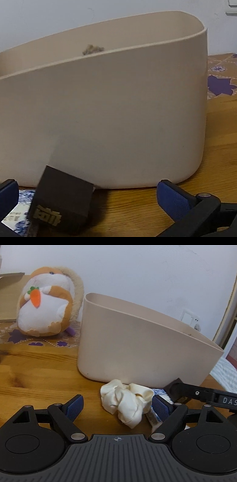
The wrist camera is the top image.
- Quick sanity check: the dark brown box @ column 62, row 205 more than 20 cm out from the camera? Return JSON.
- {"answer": false}
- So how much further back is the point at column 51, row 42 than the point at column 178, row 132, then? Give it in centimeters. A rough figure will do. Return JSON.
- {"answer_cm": 18}
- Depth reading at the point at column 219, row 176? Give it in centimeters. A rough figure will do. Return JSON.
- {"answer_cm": 18}
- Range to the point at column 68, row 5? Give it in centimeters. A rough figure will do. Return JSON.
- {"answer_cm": 42}
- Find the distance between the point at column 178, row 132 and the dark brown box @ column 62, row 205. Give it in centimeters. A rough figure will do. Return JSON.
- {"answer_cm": 9}
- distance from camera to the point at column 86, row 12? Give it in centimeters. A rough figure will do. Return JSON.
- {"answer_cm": 43}
